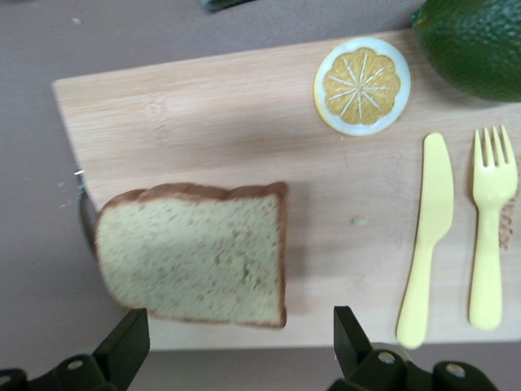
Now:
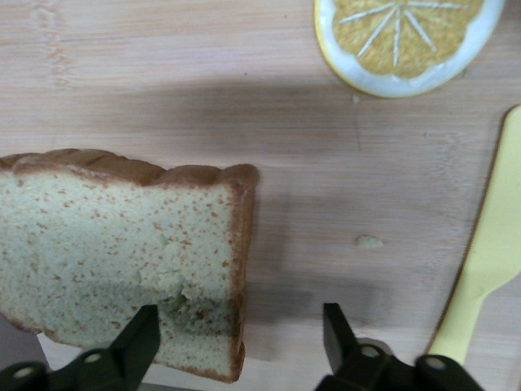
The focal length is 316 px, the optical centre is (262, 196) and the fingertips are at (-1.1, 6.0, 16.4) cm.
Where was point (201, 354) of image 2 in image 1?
[260, 310]
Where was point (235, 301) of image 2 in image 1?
[281, 269]
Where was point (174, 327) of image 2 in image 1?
[241, 293]
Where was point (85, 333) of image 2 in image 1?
[178, 308]
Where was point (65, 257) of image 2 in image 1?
[168, 254]
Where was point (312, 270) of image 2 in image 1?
[326, 244]
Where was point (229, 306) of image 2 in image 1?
[277, 272]
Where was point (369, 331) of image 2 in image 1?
[368, 281]
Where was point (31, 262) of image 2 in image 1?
[143, 260]
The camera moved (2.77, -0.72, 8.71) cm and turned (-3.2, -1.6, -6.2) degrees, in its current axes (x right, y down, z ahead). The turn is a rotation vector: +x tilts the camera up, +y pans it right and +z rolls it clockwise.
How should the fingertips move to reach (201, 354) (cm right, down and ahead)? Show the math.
Match in image 1: (260, 310)
Lens distortion: small
Corrected for the turn = (260, 310) rotated by (3.2, 1.6, 6.2) degrees = (258, 290)
Disparity in y = 290 - 354 = -64 px
Pixels from centre = 290 - 196 = 94 px
Depth = (focal length × move down - pixels from centre × move ahead) / disparity = (316 × (-0.72) - 94 × 8.71) / (-64) = (-227.52 - 818.74) / (-64) = -1046.26 / (-64) = 16.3 cm
Right of the camera = (x - centre x) × depth / focal length = (201 - 262) × 16.3 / 316 = -3.1 cm
Down from the camera = (y - centre y) × depth / focal length = (354 - 196) × 16.3 / 316 = 8.2 cm
From the fingertips = (right, down, depth) - fingertips = (-3.1, 8.2, 16.3) - (-1.1, 6.0, 16.4) = (-2.0, 2.2, -0.1) cm
Would the fingertips close on that exact spot? no
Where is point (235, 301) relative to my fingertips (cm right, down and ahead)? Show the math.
Match in image 1: (281, 269)
Lens distortion: small
Corrected for the turn = (281, 269) rotated by (3.2, 1.6, 6.2) degrees = (283, 253)
Disparity in x = 283 - 235 = 48 px
Pixels from centre = 283 - 262 = 21 px
Depth = (focal length × move right - pixels from centre × move ahead) / disparity = (316 × 2.77 - 21 × 8.71) / 48 = (875.32 - 182.91) / 48 = 692.41 / 48 = 14.4 cm
Right of the camera = (x - centre x) × depth / focal length = (235 - 262) × 14.4 / 316 = -1.2 cm
Down from the camera = (y - centre y) × depth / focal length = (301 - 196) × 14.4 / 316 = 4.8 cm
From the fingertips = (right, down, depth) - fingertips = (-1.2, 4.8, 14.4) - (-1.1, 6.0, 16.4) = (-0.1, -1.2, -2.0) cm
Would the fingertips close on that exact spot? maybe
